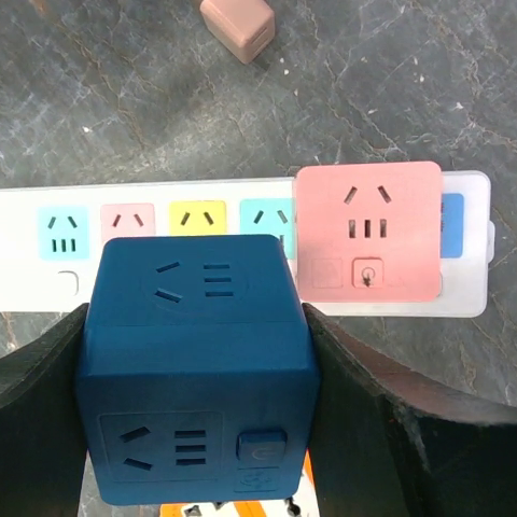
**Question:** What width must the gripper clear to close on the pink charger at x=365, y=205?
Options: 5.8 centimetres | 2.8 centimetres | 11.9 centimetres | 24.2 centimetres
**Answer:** 5.8 centimetres

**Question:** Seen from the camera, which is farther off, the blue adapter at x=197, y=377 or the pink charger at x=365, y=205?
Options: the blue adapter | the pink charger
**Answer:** the pink charger

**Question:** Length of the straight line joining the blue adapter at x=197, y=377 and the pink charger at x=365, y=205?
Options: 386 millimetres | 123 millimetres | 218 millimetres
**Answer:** 123 millimetres

